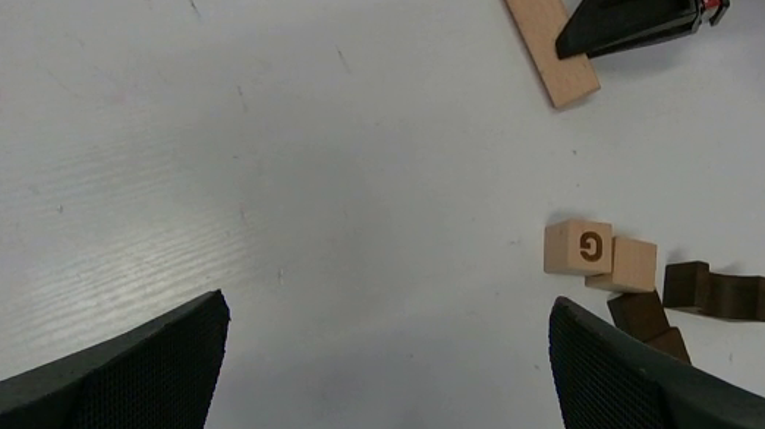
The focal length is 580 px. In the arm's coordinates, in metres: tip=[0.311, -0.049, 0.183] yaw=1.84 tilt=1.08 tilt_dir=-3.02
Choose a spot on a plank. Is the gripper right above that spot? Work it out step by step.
Plank: pixel (550, 34)
Where the gripper would land: (315, 323)
Error right in the picture ≈ 0.138 m
Error up in the picture ≈ 0.183 m
Picture right, in the arm's axes = (cos(yaw), sin(yaw)) = (cos(1.84), sin(1.84)) = (-0.266, 0.964)
Picture up, in the arm's axes = (-sin(yaw), cos(yaw)) = (-0.964, -0.266)
Move = error right * picture right + error up * picture up = 0.138 * (-0.266, 0.964) + 0.183 * (-0.964, -0.266) = (-0.213, 0.084) m
New position = tip + move = (0.311, -0.049) + (-0.213, 0.084) = (0.098, 0.035) m
Length of the move = sqrt((-0.213)^2 + 0.084^2) = 0.229 m
Lined up (within 0.02 m)? 0.229 >= 0.02, so no
